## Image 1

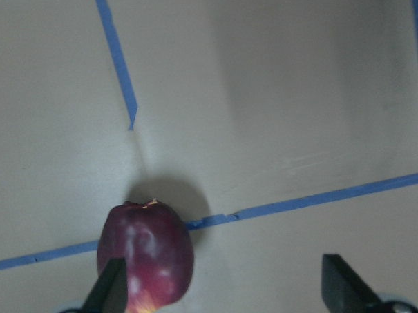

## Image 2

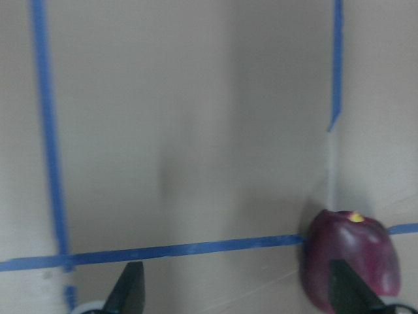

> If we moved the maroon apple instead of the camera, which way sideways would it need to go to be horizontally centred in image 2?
left
